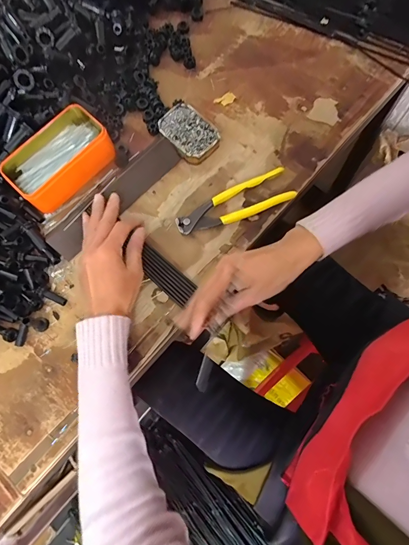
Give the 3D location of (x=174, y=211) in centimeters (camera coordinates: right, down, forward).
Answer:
(-4.2, -8.6, 45.6)

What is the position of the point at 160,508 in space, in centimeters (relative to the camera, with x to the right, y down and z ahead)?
(-4.3, 23.4, 31.0)

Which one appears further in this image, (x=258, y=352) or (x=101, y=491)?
(x=258, y=352)

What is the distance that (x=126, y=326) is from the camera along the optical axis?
36.9 centimetres

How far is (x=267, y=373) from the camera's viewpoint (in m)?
1.068

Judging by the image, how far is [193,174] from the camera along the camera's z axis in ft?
1.541

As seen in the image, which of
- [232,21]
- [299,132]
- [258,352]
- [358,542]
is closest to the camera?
[358,542]

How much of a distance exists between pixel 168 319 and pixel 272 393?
779 millimetres

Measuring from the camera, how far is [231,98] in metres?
0.490

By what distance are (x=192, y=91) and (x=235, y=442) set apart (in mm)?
537

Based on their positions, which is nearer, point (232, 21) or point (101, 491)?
point (101, 491)

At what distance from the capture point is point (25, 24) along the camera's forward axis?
1.604ft

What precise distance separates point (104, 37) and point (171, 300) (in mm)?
423

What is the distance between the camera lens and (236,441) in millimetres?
460

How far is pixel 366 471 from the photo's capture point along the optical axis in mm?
233

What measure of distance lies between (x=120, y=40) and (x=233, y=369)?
91.1 centimetres

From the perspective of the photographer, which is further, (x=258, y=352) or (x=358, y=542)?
(x=258, y=352)

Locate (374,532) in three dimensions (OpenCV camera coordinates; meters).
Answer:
(0.105, 0.160, 0.189)

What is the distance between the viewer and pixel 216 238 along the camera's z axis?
0.439 metres

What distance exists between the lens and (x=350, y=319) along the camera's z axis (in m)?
0.469

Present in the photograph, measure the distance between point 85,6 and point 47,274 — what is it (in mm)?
428

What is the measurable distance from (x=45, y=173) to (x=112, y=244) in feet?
0.600

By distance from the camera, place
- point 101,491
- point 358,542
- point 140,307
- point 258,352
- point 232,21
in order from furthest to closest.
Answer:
point 258,352
point 232,21
point 140,307
point 101,491
point 358,542
